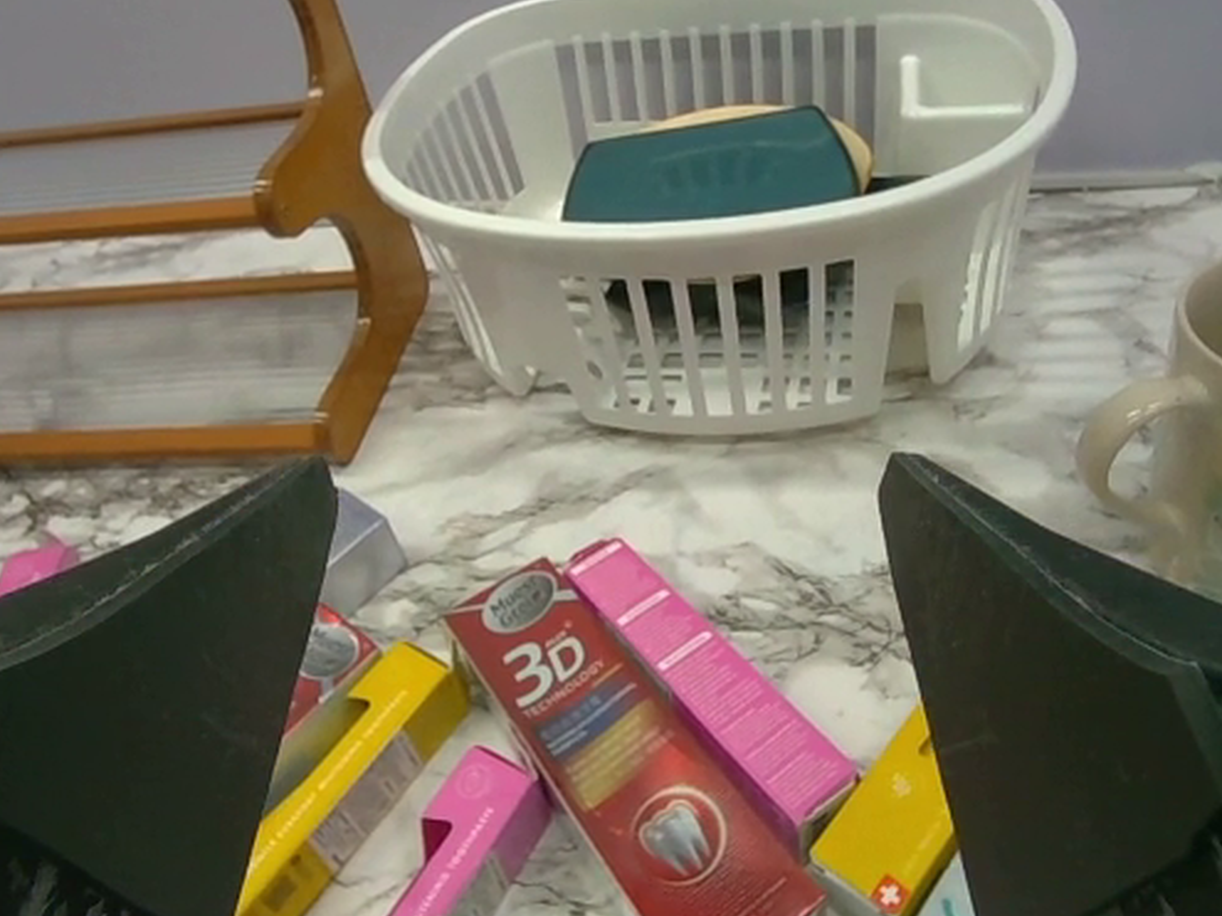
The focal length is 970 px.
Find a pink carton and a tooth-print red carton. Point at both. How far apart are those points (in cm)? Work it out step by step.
Pink carton: pixel (778, 759), depth ≈ 36.6 cm
Tooth-print red carton: pixel (697, 862), depth ≈ 33.6 cm
Difference in the image plane ≈ 4.0 cm
Depth difference = 36.6 - 33.6 = 3.0 cm
Distance = √(difference in the image plane² + depth difference²) = √(4.0² + 3.0²) = 5.0 cm
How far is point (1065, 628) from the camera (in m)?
0.085
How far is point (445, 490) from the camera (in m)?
0.559
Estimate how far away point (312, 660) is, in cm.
43.3
